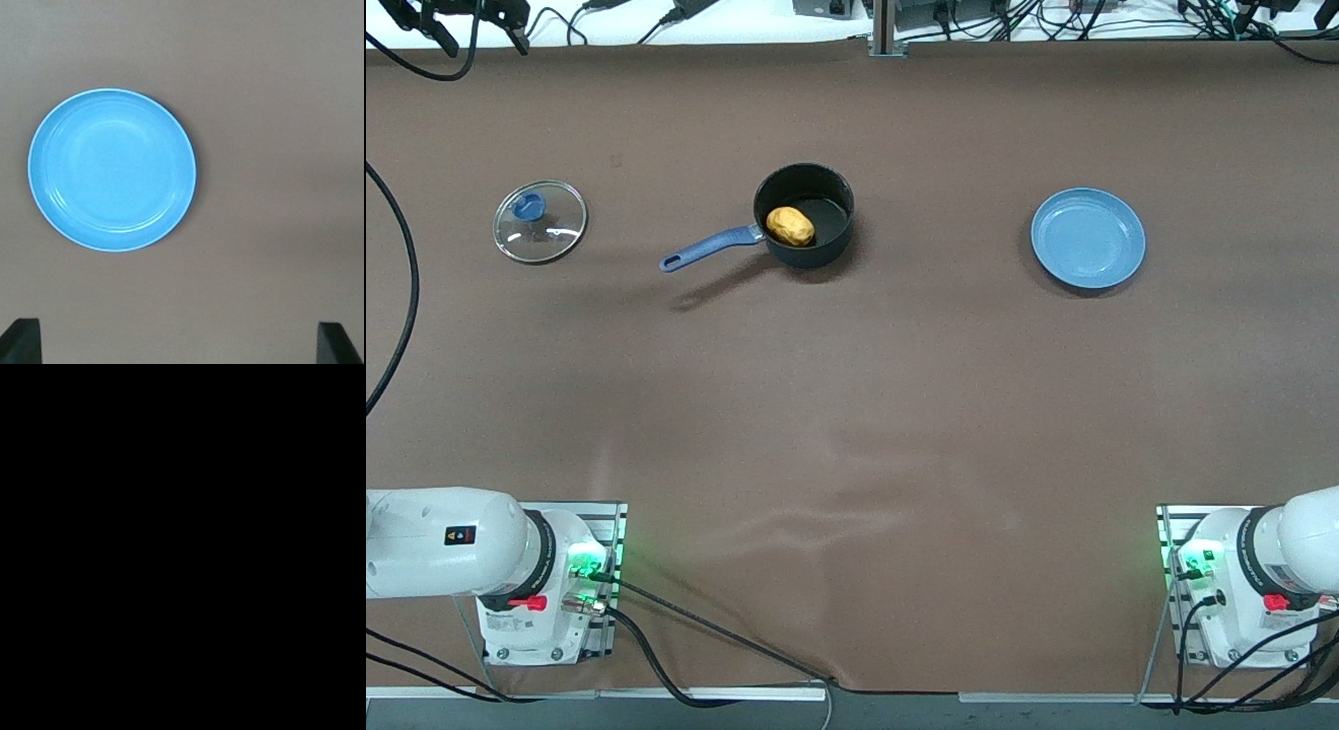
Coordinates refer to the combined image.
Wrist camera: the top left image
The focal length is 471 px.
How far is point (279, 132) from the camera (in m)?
0.572
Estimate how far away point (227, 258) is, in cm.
60.0
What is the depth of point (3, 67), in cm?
55.5
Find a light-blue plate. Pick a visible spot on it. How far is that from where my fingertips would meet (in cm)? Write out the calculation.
Where the fingertips would meet: pixel (183, 330), depth: about 16.4 cm
Light-blue plate: pixel (113, 170), depth: about 57.3 cm
Forward = object depth - fingertip depth = 57.3 - 16.4 = 40.9 cm
Right of the fingertips: about -11.2 cm
Down from the fingertips: about -4.7 cm
Distance = sqrt(forward^2 + right^2 + down^2) = sqrt(40.9^2 + (-11.2)^2 + (-4.7)^2) = 42.7 cm
